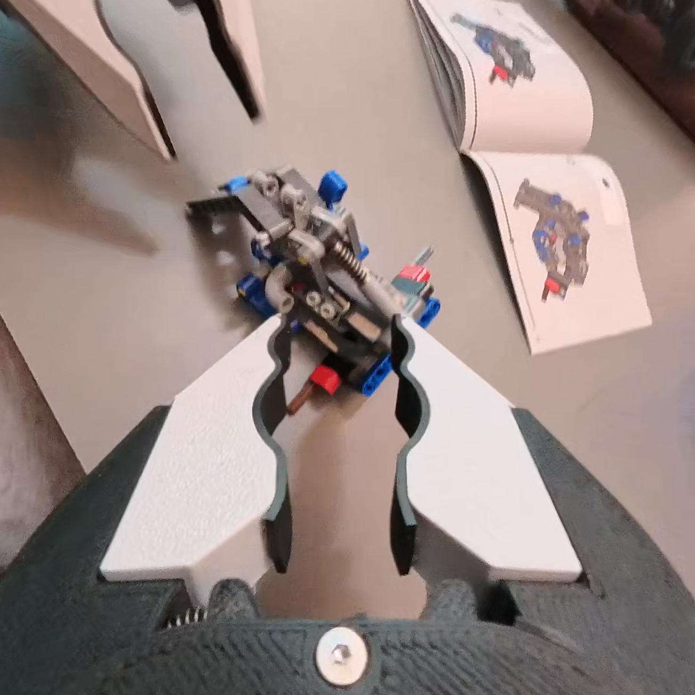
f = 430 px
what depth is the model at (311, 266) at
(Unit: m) roughly 0.151 m
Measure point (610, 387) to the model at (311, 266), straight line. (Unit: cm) roughly 20.3 cm
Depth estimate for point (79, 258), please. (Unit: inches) roughly 6.9 in
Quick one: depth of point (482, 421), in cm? roughly 8.9 cm
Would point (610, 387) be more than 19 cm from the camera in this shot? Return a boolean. true
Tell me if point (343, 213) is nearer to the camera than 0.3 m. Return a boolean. true
